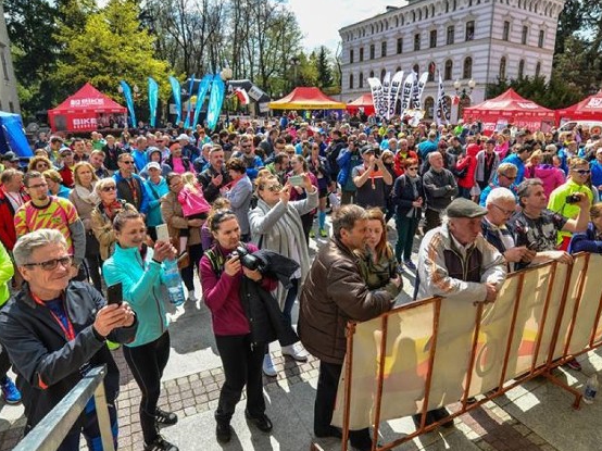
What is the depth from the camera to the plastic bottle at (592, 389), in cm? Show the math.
Edge pixels: (593, 374), (588, 403)
Physical span across the view ≈ 29.2 cm
Apparent span = sqrt((593 - 588)^2 + (403 - 374)^2) = 29 px
Focal length ≈ 420 px
Depth = focal length * physical span / apparent span = 420 * 29.2 / 29 = 422.9 cm
